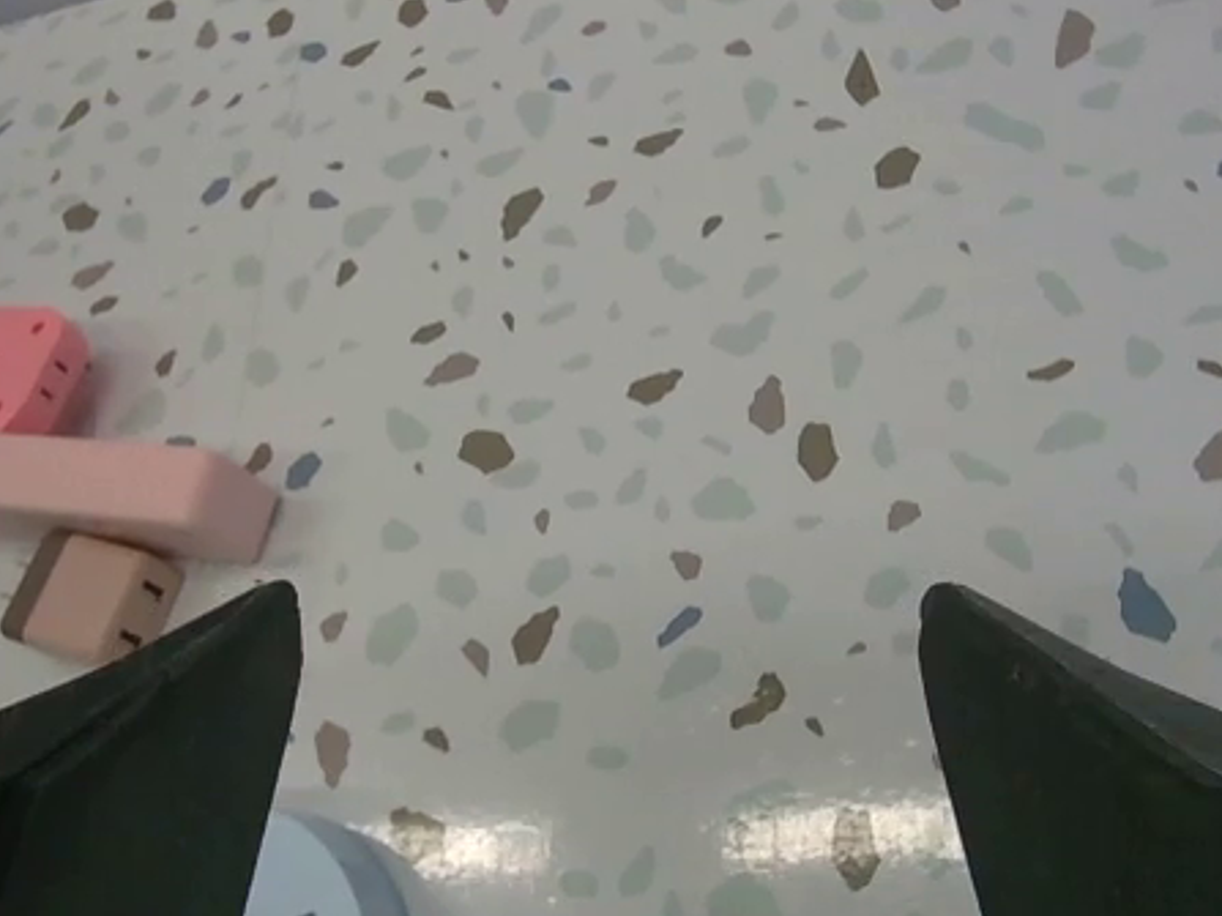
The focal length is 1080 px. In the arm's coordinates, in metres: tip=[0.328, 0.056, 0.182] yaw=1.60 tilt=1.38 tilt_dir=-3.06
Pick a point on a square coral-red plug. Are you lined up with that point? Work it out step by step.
Square coral-red plug: at (4, 367)
Spot straight below the gripper: (789, 834)
Gap right in the image ~ -0.275 m
Gap up in the image ~ 0.173 m
Image right, in the arm's axes = (cos(yaw), sin(yaw)) = (cos(1.60), sin(1.60)) = (-0.029, 1.000)
Image up, in the arm's axes = (-sin(yaw), cos(yaw)) = (-1.000, -0.029)
Move = gap right * image right + gap up * image up = -0.275 * (-0.029, 1.000) + 0.173 * (-1.000, -0.029) = (-0.165, -0.280) m
Goal = tip + move = (0.328, 0.056) + (-0.165, -0.280) = (0.163, -0.224) m
Length of the move = sqrt((-0.165)**2 + (-0.280)**2) = 0.325 m
Lined up (within 0.02 m)? 0.325 >= 0.02, so no
